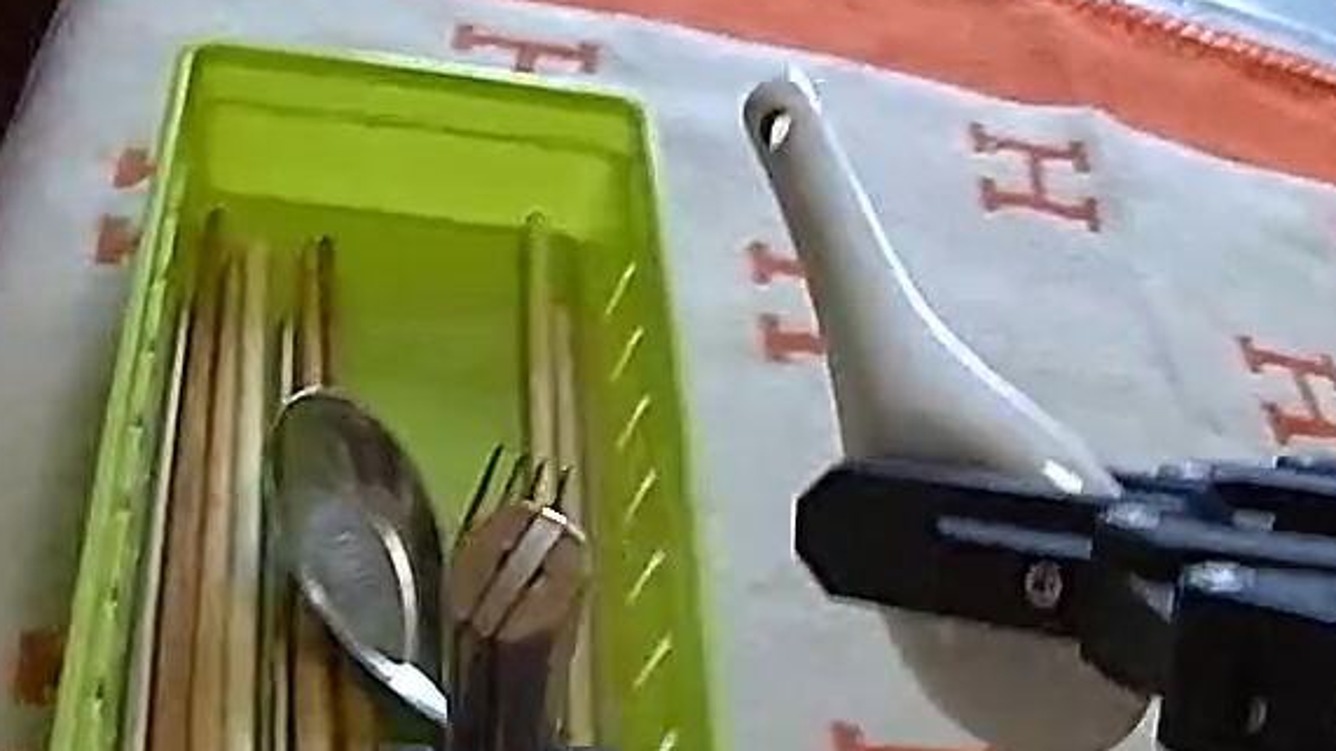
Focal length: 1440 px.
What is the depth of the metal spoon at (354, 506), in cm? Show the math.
Physical span ~ 6.3 cm
Edge pixels: (337, 394), (383, 693)
Apparent span = sqrt((383 - 337)**2 + (693 - 394)**2) = 303 px
Depth = focal length * physical span / apparent span = 1440 * 6.3 / 303 = 29.9 cm
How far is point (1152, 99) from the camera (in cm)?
49.6
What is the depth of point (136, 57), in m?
0.404
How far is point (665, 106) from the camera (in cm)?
43.1
